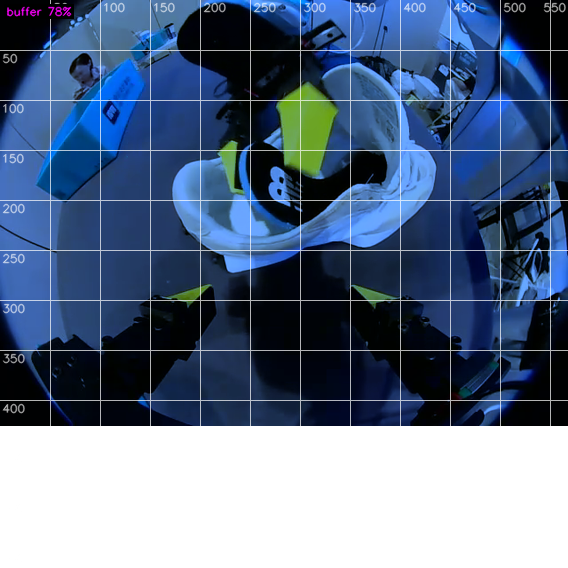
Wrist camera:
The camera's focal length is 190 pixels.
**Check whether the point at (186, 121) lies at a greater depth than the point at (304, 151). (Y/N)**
Y

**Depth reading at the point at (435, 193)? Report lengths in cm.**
21.8 cm

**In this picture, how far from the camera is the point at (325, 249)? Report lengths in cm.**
20.3 cm

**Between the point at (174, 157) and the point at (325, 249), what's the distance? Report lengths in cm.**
26.5 cm

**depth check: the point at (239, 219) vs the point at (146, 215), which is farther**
the point at (146, 215)

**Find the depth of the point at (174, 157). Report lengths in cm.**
25.7 cm

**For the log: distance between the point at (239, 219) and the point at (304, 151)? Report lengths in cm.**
7.5 cm

